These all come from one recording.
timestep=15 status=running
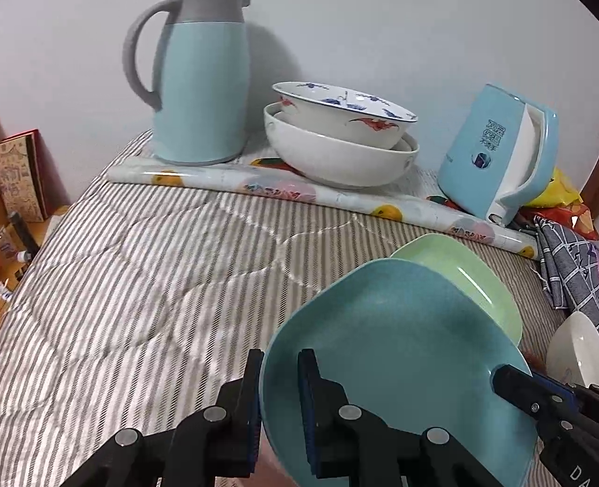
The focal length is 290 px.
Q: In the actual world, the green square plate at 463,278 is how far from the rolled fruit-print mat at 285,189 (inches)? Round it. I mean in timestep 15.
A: 8 inches
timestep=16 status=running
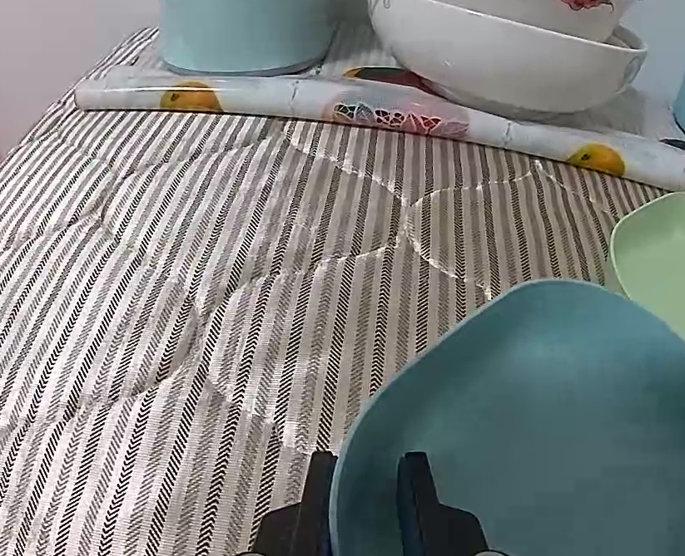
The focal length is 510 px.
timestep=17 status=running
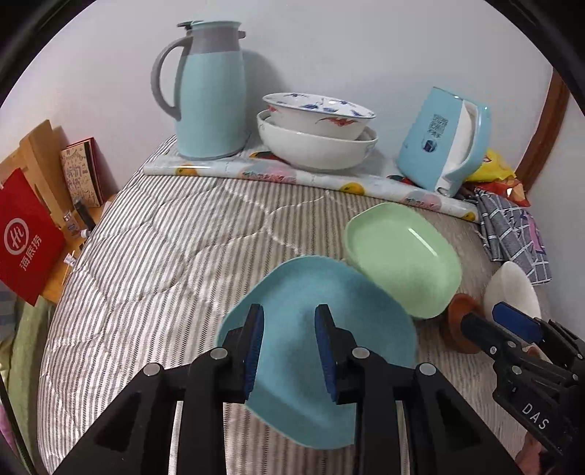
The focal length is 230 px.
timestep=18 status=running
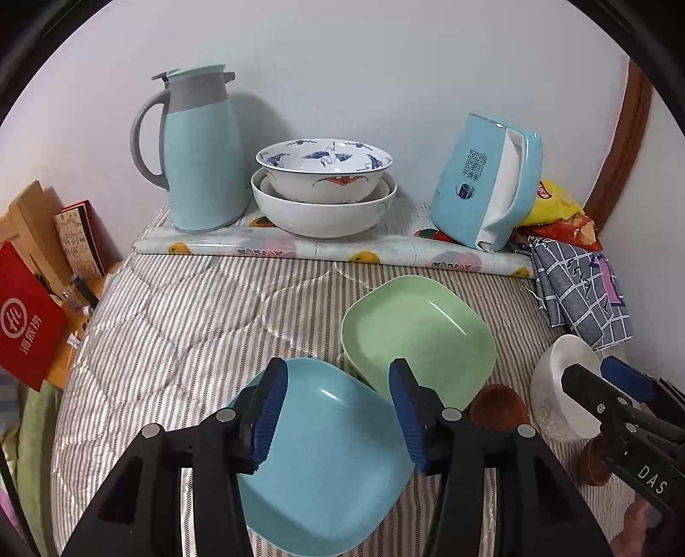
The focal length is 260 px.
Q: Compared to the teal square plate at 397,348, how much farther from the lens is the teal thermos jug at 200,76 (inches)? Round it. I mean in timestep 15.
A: 5 inches
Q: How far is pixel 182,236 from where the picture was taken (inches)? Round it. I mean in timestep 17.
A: 9 inches
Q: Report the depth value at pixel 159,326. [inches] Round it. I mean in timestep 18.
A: 10 inches
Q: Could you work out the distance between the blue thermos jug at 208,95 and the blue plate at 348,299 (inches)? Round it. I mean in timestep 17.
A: 13 inches
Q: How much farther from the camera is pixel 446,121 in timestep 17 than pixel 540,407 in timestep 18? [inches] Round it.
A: 3 inches
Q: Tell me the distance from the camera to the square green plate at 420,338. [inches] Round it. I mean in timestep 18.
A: 11 inches
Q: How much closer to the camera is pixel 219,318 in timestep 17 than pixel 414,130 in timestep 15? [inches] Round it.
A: 10 inches
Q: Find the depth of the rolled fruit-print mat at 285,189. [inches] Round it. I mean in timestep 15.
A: 12 inches
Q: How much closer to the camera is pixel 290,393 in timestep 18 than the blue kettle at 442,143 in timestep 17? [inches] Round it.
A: 3 inches
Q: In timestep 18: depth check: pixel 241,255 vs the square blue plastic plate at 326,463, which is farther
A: pixel 241,255
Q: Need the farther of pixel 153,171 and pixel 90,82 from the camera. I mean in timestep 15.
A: pixel 90,82
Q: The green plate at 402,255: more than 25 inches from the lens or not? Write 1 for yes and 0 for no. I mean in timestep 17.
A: 0
